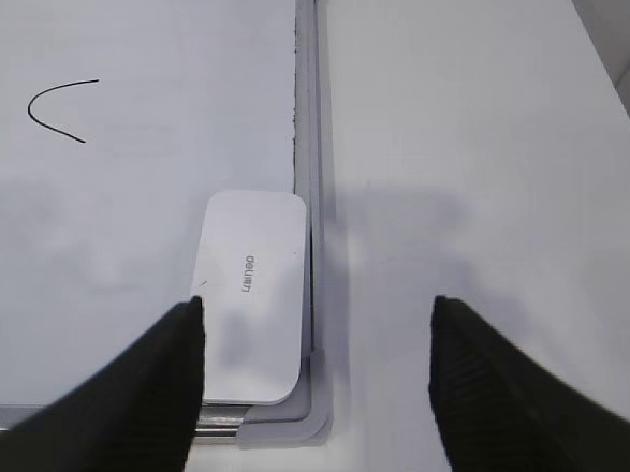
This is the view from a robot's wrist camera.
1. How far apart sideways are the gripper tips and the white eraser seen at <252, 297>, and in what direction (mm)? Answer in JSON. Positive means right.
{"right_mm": -33}
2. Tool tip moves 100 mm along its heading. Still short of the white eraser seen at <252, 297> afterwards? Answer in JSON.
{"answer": true}
